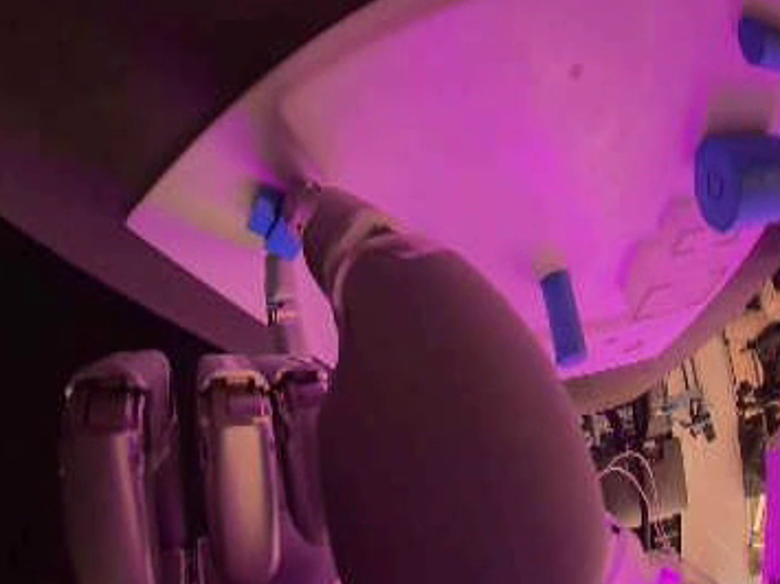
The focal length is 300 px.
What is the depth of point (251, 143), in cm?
9.4
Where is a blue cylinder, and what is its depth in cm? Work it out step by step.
Pixel: (570, 347)
Edge pixels: (554, 271), (573, 365)
Span in pixels = sqrt((573 - 554)^2 + (365 - 271)^2) = 96 px
True span ≈ 3.9 cm
Distance from the camera = focal length * true span / span in pixels = 300 * 3.9 / 96 = 12.2 cm
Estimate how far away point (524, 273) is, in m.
0.132
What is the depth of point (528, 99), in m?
0.064
